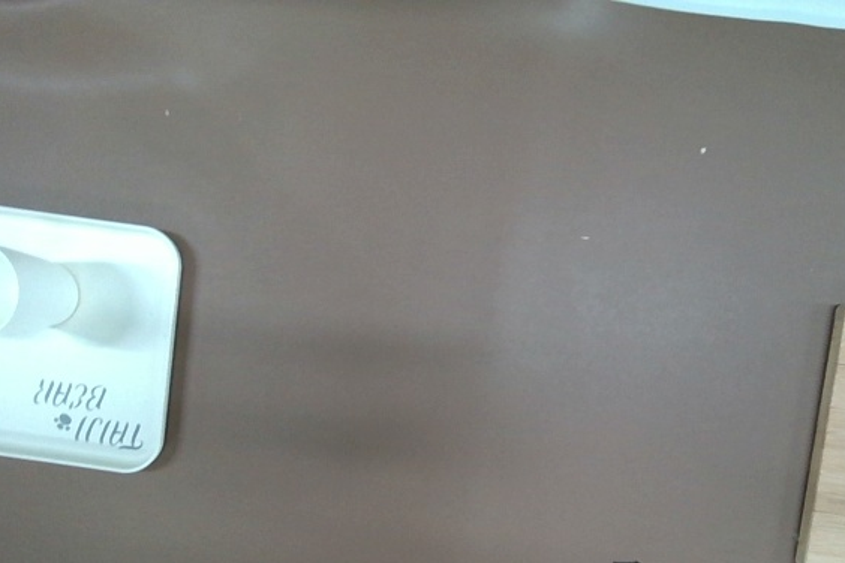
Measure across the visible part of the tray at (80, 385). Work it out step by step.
True size: about 22.3 cm
Edge pixels: (66, 463), (90, 219)
Apparent size = sqrt((90 - 66)^2 + (463 - 219)^2) = 245 px
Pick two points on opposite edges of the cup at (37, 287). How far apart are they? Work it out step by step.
True size: about 6.1 cm
Edge pixels: (37, 258), (37, 331)
Apparent size = 331 - 258 = 73 px
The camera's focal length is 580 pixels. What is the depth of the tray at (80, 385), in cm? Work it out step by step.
Distance from the camera = focal length * true size / apparent size = 580 * 22.3 / 245 = 52.8 cm
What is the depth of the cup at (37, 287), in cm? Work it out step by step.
Distance from the camera = focal length * true size / apparent size = 580 * 6.1 / 73 = 48.5 cm
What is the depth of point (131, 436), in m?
0.523
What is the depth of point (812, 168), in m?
0.500
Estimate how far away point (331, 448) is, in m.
0.523
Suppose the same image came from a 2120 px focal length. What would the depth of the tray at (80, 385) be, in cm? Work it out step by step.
Distance from the camera = focal length * true size / apparent size = 2120 * 22.3 / 245 = 193.0 cm
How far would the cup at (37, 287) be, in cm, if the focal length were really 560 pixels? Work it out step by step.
Distance from the camera = focal length * true size / apparent size = 560 * 6.1 / 73 = 46.8 cm
